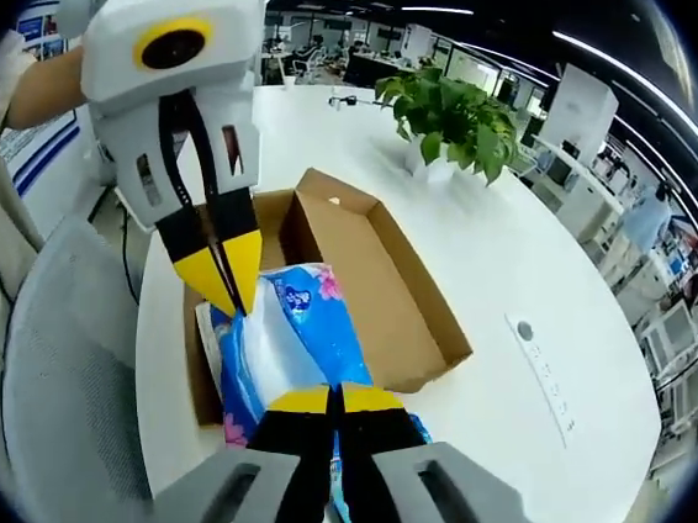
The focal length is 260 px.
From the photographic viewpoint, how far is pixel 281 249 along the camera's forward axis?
1.303 feet

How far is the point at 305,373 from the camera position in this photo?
0.123m

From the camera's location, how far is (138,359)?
9.32 inches

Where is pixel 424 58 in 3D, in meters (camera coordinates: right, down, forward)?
(1.809, -4.670, 4.448)

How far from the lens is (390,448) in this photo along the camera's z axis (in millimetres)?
57

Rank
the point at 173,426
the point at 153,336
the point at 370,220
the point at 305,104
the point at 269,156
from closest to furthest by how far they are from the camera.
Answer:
the point at 173,426 < the point at 153,336 < the point at 370,220 < the point at 269,156 < the point at 305,104

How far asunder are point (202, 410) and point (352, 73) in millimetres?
3160

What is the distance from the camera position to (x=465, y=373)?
31.0 cm

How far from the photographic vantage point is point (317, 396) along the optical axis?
91 millimetres

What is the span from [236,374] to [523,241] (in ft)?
2.230

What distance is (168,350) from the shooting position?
258mm

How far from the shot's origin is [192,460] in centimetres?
18.1

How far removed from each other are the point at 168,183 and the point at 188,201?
1.4cm

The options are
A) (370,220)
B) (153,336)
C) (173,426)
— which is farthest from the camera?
(370,220)

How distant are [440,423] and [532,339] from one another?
0.792 ft

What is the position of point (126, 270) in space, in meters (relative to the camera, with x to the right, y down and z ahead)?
(-0.335, 0.011, 0.286)

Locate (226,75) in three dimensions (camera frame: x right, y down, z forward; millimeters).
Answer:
(-55, -86, 87)

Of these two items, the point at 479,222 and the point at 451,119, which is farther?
the point at 479,222

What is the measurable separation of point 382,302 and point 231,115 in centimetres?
25.2

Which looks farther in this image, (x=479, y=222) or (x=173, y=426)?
(x=479, y=222)

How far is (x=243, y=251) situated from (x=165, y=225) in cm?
4.2

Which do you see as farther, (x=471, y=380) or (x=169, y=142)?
(x=471, y=380)

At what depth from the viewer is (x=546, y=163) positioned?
3173 millimetres
